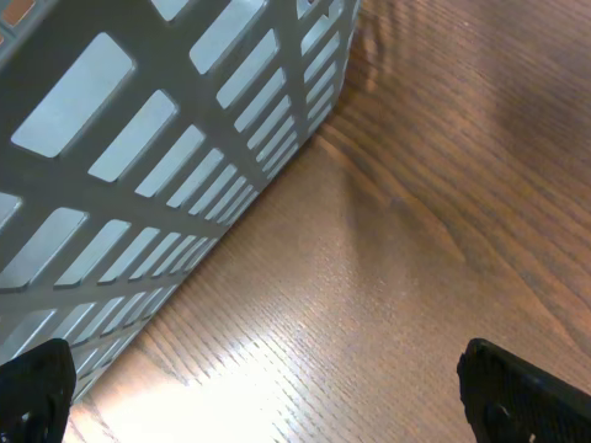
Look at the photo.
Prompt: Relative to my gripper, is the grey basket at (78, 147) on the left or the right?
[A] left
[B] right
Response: A

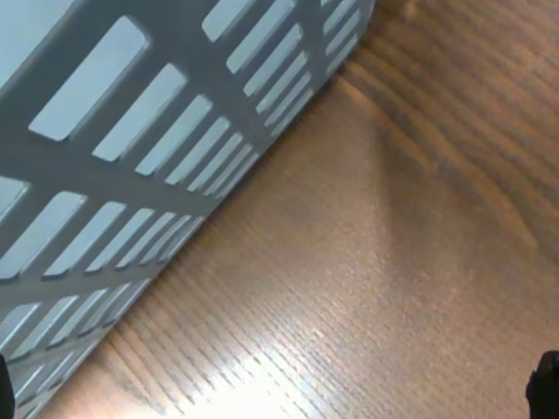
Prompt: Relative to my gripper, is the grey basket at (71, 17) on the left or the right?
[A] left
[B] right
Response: A

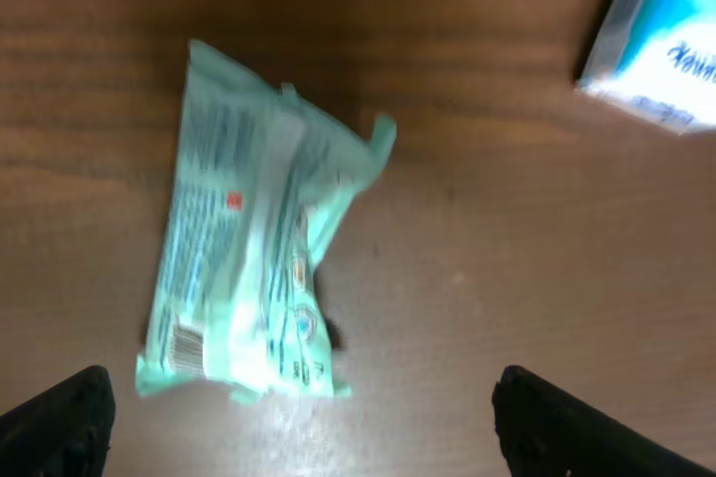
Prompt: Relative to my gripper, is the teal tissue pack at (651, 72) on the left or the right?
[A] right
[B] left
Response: A

